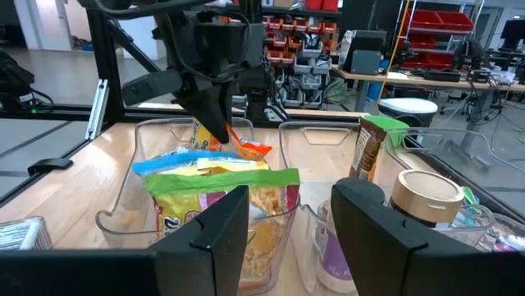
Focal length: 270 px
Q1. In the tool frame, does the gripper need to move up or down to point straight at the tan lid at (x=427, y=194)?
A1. Down.

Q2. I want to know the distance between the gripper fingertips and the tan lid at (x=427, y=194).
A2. 206 mm.

